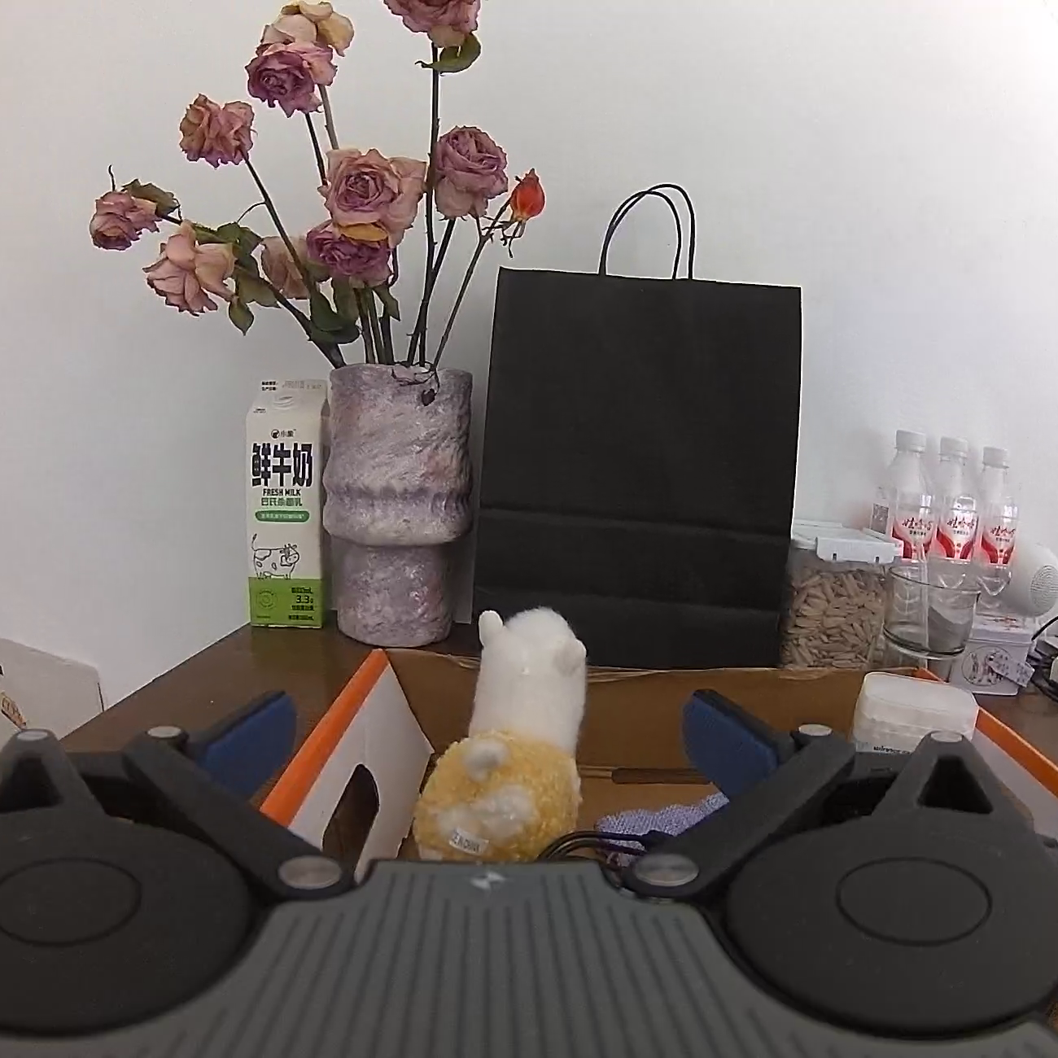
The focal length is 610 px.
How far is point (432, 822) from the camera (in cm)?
19.2
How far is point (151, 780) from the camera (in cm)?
7.4
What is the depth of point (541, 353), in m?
0.46
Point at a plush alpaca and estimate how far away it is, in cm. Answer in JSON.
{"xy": [501, 791], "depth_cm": 19.0}
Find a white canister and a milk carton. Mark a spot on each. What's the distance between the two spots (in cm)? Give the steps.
White canister: pixel (899, 710), depth ≈ 23.3 cm
Milk carton: pixel (284, 424), depth ≈ 51.8 cm
Difference in the image plane ≈ 42.3 cm
Depth difference = 51.8 - 23.3 = 28.5 cm
Straight-line distance = √(difference in the image plane² + depth difference²) = √(42.3² + 28.5²) = 51.0 cm
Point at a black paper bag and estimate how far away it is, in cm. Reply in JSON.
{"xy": [637, 472], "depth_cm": 46.0}
